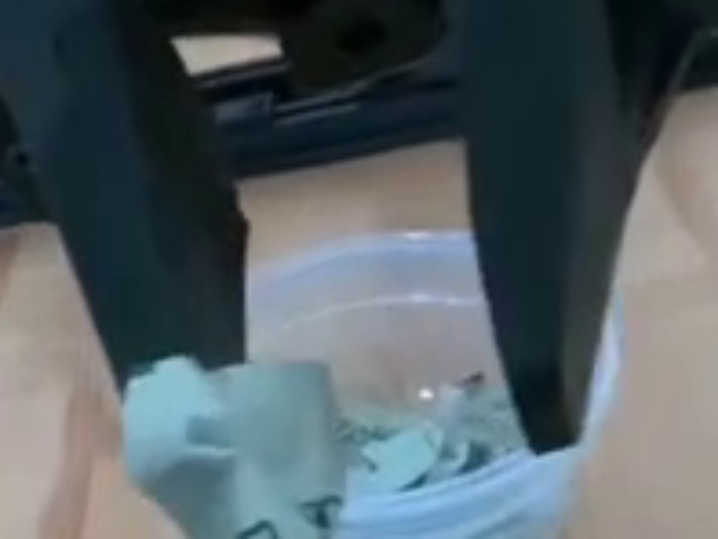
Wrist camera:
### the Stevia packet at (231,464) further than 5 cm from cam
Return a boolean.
true

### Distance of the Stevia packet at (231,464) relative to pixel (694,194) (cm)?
34.3 cm

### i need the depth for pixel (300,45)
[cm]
17.4 cm

